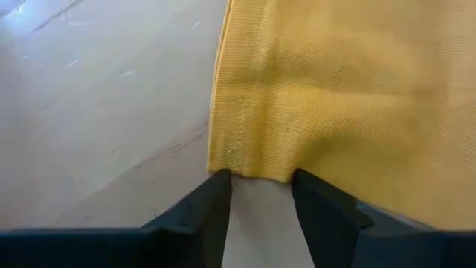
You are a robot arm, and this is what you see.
L/R offset to the yellow napkin at (344, 100):
Right 3 centimeters.
up/down move to align with the yellow napkin at (344, 100) (tool frame):
Up 4 centimeters.
